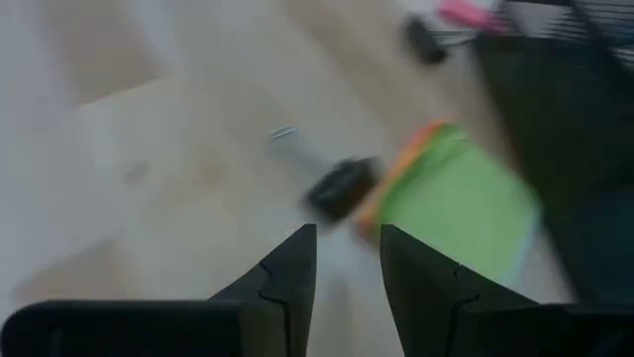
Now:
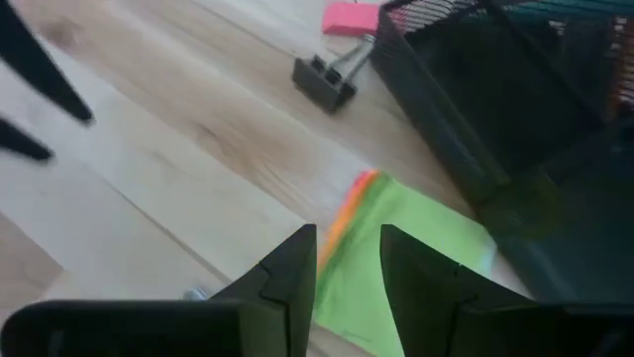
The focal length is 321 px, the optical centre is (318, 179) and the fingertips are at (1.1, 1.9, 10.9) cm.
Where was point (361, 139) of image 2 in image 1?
[444, 92]
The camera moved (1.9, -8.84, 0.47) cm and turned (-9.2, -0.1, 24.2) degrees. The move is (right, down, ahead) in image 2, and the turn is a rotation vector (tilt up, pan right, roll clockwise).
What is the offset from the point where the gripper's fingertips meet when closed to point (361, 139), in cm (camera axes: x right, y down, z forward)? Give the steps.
Match in image 1: (444, 92)
Lens distortion: small
Corrected for the turn = (444, 92) rotated by (9.2, 0.1, -24.2) degrees = (392, -14)
Parallax in y = -14 - 139 = -153 px
Pixels from centre = -14 - 179 = -193 px
Depth = (focal length × move down - pixels from centre × move ahead) / parallax = (321 × (-8.84) - (-193) × 0.47) / (-153) = (-2837.64 - (-90.71)) / (-153) = -2746.93 / (-153) = 18.0 cm
Right of the camera = (x - centre x) × depth / focal length = (361 - 318) × 18.0 / 321 = 2.4 cm
Down from the camera = (y - centre y) × depth / focal length = (139 - 179) × 18.0 / 321 = -2.2 cm
Offset = (right, down, depth) - fingertips = (2.4, -2.2, 18.0) - (1.1, 1.9, 10.9) = (1.3, -4.1, 7.1) cm
Between the fingers? no
